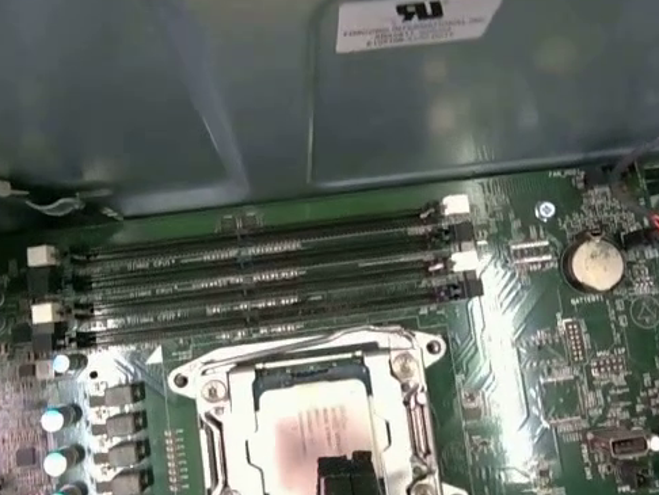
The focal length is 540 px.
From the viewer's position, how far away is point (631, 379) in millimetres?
204

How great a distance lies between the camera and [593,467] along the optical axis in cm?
19.8

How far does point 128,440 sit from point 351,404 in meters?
0.081

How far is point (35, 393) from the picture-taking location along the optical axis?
191 mm

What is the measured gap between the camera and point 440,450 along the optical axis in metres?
0.195

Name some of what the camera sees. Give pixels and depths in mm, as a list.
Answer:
- silvery cpu cover [209,392]: 190 mm
- case wall [155,87]: 118 mm
- coin battery [590,262]: 204 mm

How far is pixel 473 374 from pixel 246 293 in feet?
0.296

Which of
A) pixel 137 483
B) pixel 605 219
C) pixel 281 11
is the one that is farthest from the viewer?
pixel 605 219

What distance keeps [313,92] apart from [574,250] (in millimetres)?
130

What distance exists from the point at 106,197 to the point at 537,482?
18.8 cm

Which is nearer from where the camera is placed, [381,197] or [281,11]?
[281,11]

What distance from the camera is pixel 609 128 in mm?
182

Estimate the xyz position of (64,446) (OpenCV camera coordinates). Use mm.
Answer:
(-96, 72, 188)

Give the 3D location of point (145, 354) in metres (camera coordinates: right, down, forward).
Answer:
(-0.068, 0.040, 0.195)

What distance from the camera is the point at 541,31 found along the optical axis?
4.47 inches

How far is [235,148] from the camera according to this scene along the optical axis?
6.16 inches

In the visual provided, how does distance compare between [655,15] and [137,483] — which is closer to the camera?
[655,15]

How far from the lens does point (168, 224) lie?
0.665ft
